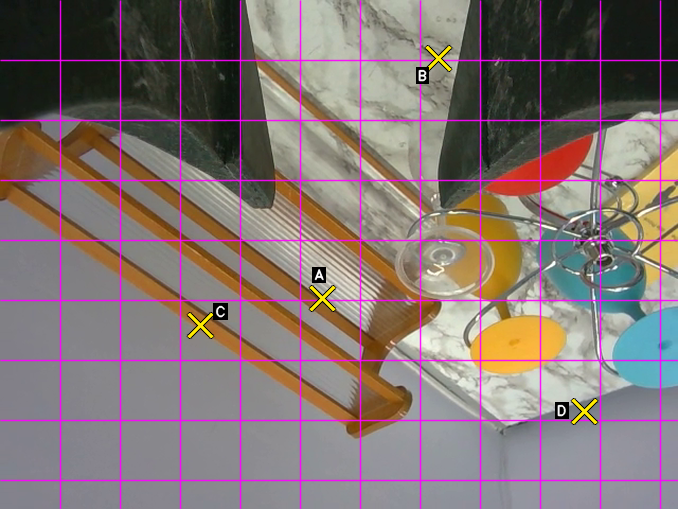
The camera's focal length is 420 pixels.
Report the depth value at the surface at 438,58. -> 21 inches or so.
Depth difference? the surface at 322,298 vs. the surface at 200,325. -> It's 6 inches deeper.
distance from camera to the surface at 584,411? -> 34 inches or so.
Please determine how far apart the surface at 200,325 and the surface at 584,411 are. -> Estimated: 32 inches.
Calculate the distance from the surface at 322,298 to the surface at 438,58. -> ~15 inches
